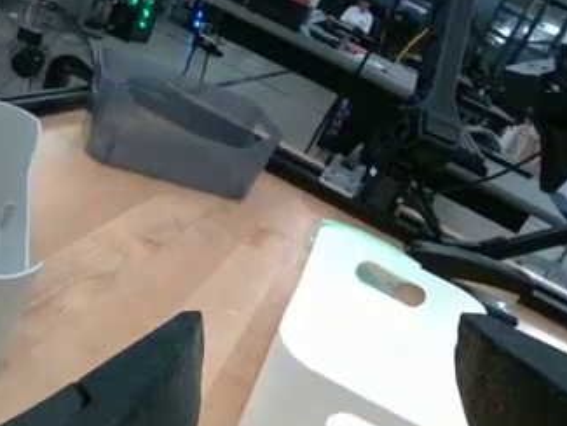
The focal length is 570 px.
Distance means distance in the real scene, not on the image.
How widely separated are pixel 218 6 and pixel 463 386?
109.6cm

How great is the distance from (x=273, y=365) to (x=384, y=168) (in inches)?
20.14

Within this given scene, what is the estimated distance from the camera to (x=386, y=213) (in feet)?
2.47

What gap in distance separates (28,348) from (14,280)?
0.10 metres

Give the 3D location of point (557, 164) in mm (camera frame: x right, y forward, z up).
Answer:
(275, 572, 48)

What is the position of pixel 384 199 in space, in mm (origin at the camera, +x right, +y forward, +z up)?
(133, 754, 17)

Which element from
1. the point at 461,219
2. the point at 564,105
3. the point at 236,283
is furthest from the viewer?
the point at 461,219

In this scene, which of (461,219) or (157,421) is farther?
(461,219)

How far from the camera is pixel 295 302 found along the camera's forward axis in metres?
0.30

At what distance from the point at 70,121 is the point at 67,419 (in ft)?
1.97

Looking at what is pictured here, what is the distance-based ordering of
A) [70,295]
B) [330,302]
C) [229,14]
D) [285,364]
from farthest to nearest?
[229,14] > [70,295] > [330,302] > [285,364]

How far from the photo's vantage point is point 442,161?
28.20 inches

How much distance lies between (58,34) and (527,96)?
2.43m

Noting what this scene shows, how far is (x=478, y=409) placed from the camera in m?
0.09

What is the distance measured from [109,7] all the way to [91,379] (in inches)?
217.90

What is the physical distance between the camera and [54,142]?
1.815 ft

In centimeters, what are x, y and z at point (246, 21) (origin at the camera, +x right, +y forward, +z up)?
(-7.0, 107.9, 36.1)

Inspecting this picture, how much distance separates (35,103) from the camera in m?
0.57

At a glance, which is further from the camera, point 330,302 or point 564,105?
point 564,105

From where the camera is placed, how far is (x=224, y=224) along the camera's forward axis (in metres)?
0.56

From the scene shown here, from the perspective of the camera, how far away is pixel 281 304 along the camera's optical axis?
0.47 meters

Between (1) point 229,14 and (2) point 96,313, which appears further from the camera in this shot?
(1) point 229,14

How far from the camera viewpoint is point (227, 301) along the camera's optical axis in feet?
1.43
